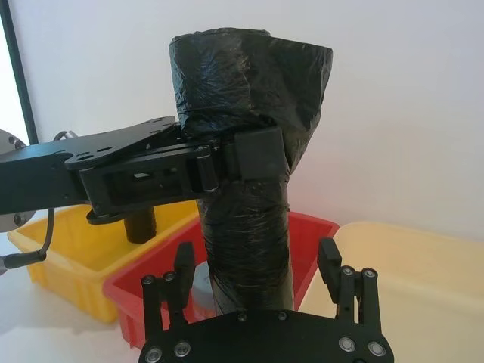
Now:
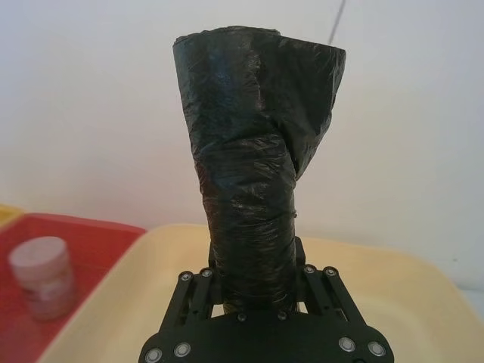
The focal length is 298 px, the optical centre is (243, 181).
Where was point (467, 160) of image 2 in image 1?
out of view
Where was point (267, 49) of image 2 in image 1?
on the gripper
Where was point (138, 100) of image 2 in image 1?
hidden
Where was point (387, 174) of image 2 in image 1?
out of view
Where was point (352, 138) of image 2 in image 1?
out of view
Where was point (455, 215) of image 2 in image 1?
out of view
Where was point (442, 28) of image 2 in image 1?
out of view
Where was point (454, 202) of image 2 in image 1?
out of view
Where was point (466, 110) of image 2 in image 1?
out of view
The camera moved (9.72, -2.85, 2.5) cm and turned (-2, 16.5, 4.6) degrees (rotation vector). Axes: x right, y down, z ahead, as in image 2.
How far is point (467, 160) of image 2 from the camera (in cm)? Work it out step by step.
In image 1: out of view, so can't triangulate
Depth ≈ 34.4 cm
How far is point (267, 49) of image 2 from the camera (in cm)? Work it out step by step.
In image 1: it moves with the camera, so can't triangulate
Depth ≈ 9.6 cm
